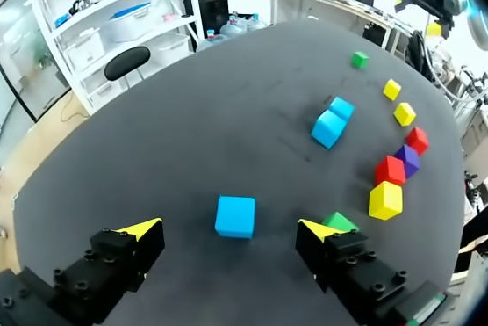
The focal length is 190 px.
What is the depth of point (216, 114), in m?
0.251
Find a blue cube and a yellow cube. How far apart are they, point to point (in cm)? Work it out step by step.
Blue cube: at (235, 211), depth: about 14.5 cm
Yellow cube: at (385, 198), depth: about 13.2 cm
Gap across the image: about 15.2 cm
Depth gap = 14.5 - 13.2 = 1.3 cm
Distance = sqrt(gap across the image^2 + depth gap^2) = sqrt(15.2^2 + 1.3^2) = 15.3 cm
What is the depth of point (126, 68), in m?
0.889
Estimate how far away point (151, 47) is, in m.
1.375
